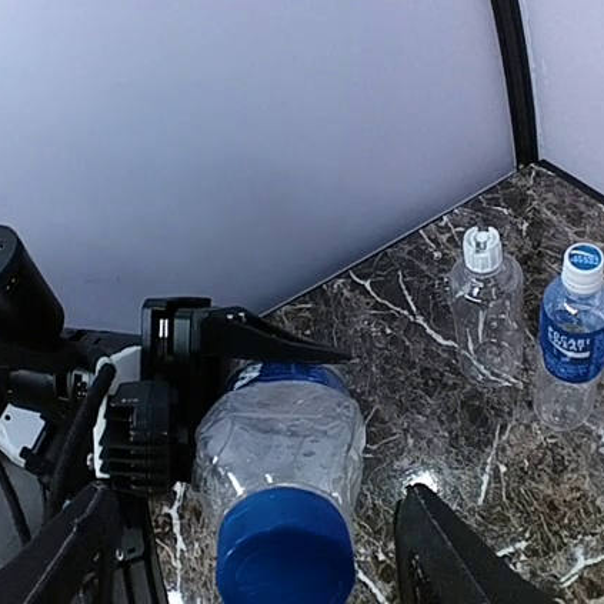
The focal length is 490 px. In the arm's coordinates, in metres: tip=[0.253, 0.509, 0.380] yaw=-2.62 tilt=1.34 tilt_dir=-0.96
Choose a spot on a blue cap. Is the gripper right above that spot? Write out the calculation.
Blue cap: pixel (284, 536)
Where the gripper would land: (260, 512)
Offset right in the image ≈ 0.005 m
Offset up in the image ≈ -0.007 m
Image right, in the arm's axes = (cos(yaw), sin(yaw)) = (cos(-2.62), sin(-2.62)) = (-0.867, -0.498)
Image up, in the arm's axes = (-sin(yaw), cos(yaw)) = (0.498, -0.867)
Move = offset right × image right + offset up × image up = 0.005 × (-0.867, -0.498) + (-0.007) × (0.498, -0.867) = (-0.008, 0.004) m
New position = tip + move = (0.253, 0.509) + (-0.008, 0.004) = (0.245, 0.513) m
Distance to move = √((-0.008)² + 0.004²) = 0.009 m
Lined up (within 0.02 m)? 0.009 < 0.02, so yes
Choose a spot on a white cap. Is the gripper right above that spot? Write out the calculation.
White cap: pixel (480, 240)
Where the gripper would land: (260, 512)
Offset right in the image ≈ 0.124 m
Offset up in the image ≈ 0.255 m
Image right, in the arm's axes = (cos(yaw), sin(yaw)) = (cos(-2.62), sin(-2.62)) = (-0.867, -0.498)
Image up, in the arm's axes = (-sin(yaw), cos(yaw)) = (0.498, -0.867)
Move = offset right × image right + offset up × image up = 0.124 × (-0.867, -0.498) + 0.255 × (0.498, -0.867) = (0.019, -0.283) m
New position = tip + move = (0.253, 0.509) + (0.019, -0.283) = (0.272, 0.226) m
Distance to move = √(0.019² + (-0.283)²) = 0.284 m
Lined up (within 0.02 m)? 0.284 ≥ 0.02, so no
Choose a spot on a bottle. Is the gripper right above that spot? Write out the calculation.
Bottle: pixel (579, 300)
Where the gripper would land: (260, 512)
Offset right in the image ≈ 0.171 m
Offset up in the image ≈ 0.169 m
Image right, in the arm's axes = (cos(yaw), sin(yaw)) = (cos(-2.62), sin(-2.62)) = (-0.867, -0.498)
Image up, in the arm's axes = (-sin(yaw), cos(yaw)) = (0.498, -0.867)
Move = offset right × image right + offset up × image up = 0.171 × (-0.867, -0.498) + 0.169 × (0.498, -0.867) = (-0.064, -0.232) m
New position = tip + move = (0.253, 0.509) + (-0.064, -0.232) = (0.189, 0.277) m
Distance to move = √((-0.064)² + (-0.232)²) = 0.241 m
Lined up (within 0.02 m)? 0.241 ≥ 0.02, so no
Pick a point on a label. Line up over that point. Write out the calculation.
Label: pixel (576, 357)
Where the gripper would land: (260, 512)
Offset right in the image ≈ 0.167 m
Offset up in the image ≈ 0.153 m
Image right, in the arm's axes = (cos(yaw), sin(yaw)) = (cos(-2.62), sin(-2.62)) = (-0.867, -0.498)
Image up, in the arm's axes = (-sin(yaw), cos(yaw)) = (0.498, -0.867)
Move = offset right × image right + offset up × image up = 0.167 × (-0.867, -0.498) + 0.153 × (0.498, -0.867) = (-0.069, -0.216) m
New position = tip + move = (0.253, 0.509) + (-0.069, -0.216) = (0.184, 0.293) m
Distance to move = √((-0.069)² + (-0.216)²) = 0.227 m
Lined up before the move (within 0.02 m)? 0.227 ≥ 0.02, so no
